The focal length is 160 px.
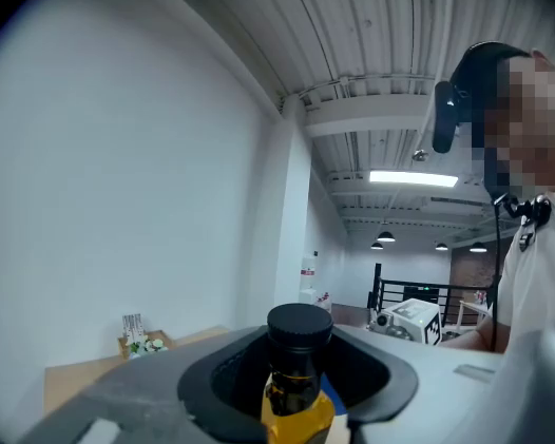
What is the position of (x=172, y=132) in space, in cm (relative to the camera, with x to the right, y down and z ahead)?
(-54.0, -47.3, 71.0)

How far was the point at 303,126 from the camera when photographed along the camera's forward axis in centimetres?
158.8

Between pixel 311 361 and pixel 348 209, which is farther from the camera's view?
pixel 348 209

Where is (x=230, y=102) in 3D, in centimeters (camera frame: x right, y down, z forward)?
(-35.1, -88.3, 104.2)

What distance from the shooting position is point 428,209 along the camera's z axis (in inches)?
106.72

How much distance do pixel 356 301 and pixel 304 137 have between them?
15.592 ft

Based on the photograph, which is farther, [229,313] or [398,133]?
[398,133]

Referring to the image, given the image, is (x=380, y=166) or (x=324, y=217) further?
(x=324, y=217)

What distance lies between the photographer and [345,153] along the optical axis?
237.2cm

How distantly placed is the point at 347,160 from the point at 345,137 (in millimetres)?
564

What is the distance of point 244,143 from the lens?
1.194 meters

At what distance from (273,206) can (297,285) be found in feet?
2.586

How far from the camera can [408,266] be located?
3885mm

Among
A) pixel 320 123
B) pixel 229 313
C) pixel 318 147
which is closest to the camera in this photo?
pixel 229 313

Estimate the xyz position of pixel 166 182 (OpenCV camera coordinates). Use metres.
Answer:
(-0.544, -0.202, 0.706)

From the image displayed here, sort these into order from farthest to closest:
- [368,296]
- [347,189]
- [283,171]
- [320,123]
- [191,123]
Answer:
[368,296] → [347,189] → [320,123] → [283,171] → [191,123]

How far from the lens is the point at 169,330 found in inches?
24.90

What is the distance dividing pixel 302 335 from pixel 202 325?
40.99 inches

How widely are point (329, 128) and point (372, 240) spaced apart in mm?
4094

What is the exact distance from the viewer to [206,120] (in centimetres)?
88.3

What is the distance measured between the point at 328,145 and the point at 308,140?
2.477 feet

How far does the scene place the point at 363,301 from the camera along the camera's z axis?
412.7 cm

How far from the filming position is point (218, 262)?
98.0 centimetres
